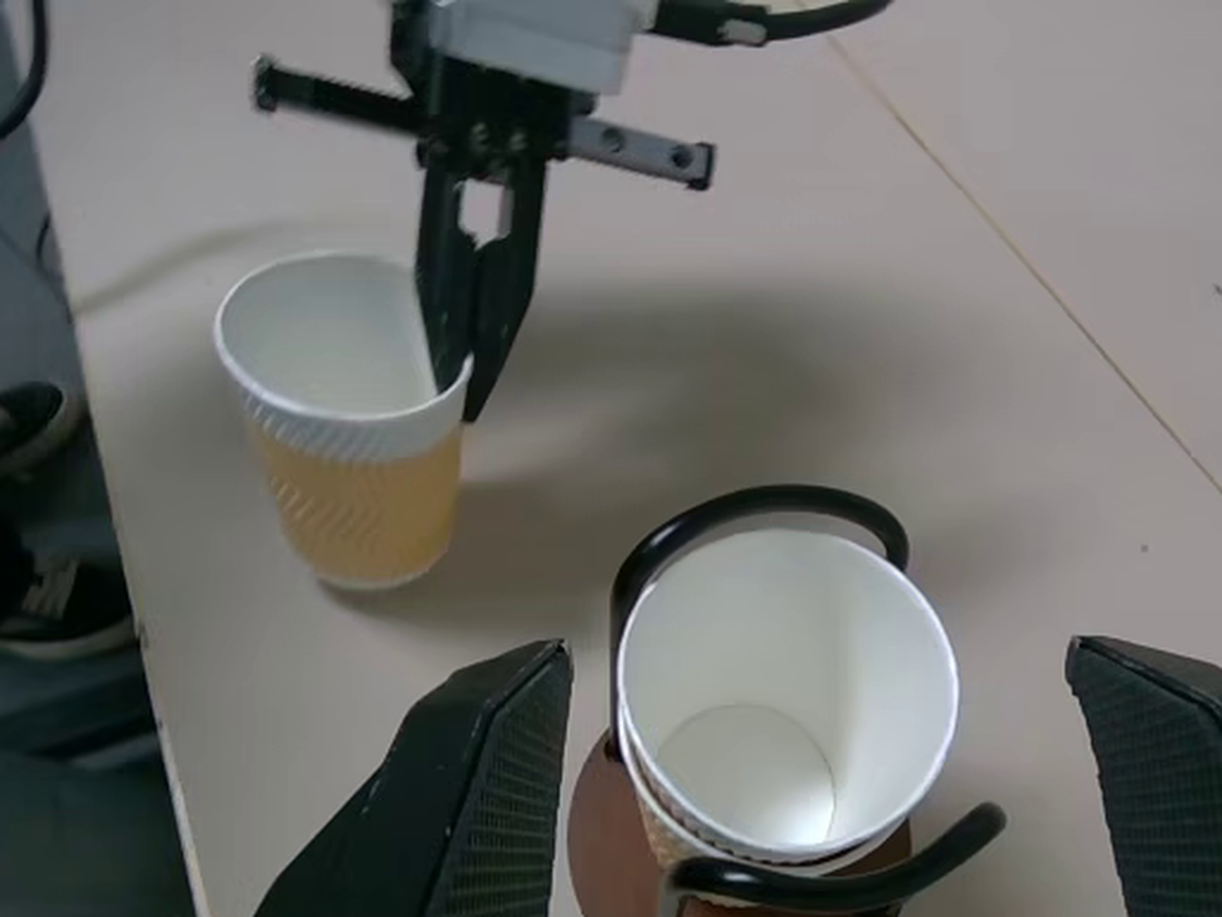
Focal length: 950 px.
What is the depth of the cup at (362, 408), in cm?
28.6
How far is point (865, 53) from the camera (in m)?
0.528
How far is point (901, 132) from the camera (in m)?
0.495
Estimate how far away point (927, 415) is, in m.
0.394
